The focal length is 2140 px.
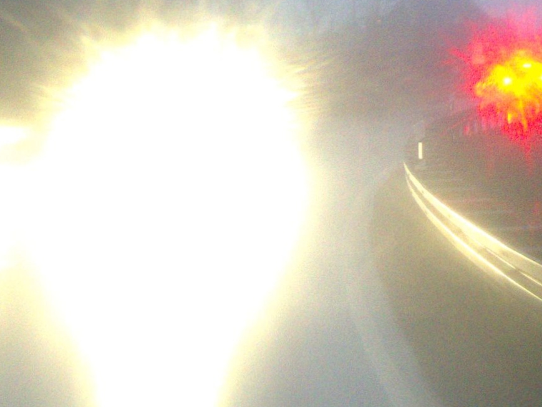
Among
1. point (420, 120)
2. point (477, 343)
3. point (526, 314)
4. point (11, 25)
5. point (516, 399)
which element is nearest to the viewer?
point (516, 399)

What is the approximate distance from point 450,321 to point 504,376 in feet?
9.75

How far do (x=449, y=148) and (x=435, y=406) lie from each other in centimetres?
1309

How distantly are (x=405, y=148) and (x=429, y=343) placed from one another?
9913 mm

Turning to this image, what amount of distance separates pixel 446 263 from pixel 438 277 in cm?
153

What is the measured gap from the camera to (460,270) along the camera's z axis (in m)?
21.9

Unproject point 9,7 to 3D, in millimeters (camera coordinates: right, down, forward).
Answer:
(-6499, -4822, 52835)

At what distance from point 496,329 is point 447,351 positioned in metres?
1.58

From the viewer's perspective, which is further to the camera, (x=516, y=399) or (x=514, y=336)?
(x=514, y=336)

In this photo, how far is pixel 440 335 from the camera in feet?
50.6

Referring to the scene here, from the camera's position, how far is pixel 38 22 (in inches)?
2107

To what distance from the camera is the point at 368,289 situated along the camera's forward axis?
754 inches

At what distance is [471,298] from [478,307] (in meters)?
0.76

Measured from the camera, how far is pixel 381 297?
17847mm

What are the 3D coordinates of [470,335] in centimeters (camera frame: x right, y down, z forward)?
(143, 94, 1539)

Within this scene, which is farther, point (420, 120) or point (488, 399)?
point (420, 120)

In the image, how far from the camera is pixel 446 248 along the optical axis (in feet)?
79.7

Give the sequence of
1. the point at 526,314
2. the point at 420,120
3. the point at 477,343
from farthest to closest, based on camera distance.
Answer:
the point at 420,120 → the point at 526,314 → the point at 477,343

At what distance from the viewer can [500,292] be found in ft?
61.4

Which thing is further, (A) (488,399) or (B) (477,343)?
(B) (477,343)

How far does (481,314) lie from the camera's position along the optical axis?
17184 millimetres

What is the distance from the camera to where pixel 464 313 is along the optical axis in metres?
16.8

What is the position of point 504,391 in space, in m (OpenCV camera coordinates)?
(1.33, 1.07, 12.33)
